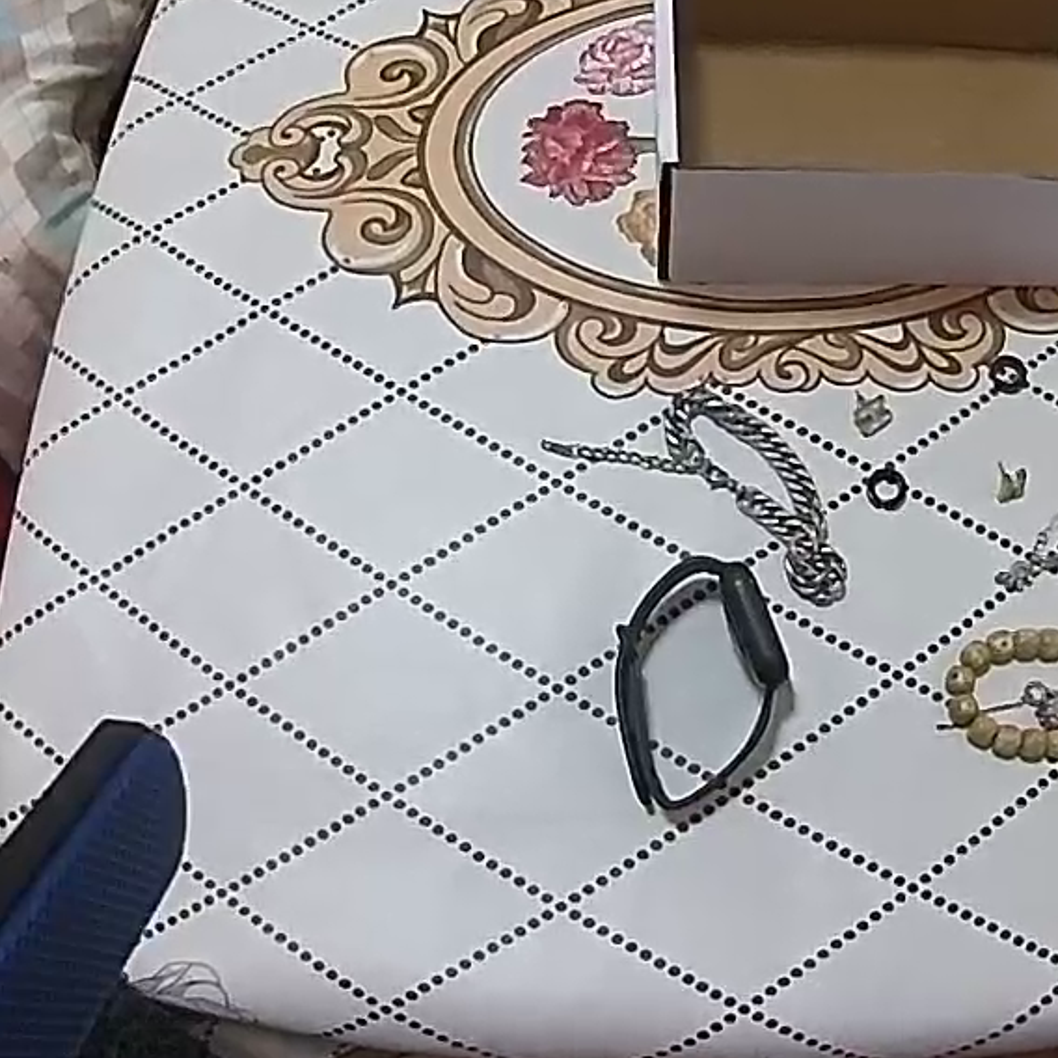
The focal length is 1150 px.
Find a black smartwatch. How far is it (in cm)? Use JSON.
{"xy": [755, 639], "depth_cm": 33.4}
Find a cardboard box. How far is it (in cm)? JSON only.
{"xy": [880, 101], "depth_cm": 42.8}
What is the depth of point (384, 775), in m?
0.327
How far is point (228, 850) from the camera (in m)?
0.314
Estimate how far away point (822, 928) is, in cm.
30.9
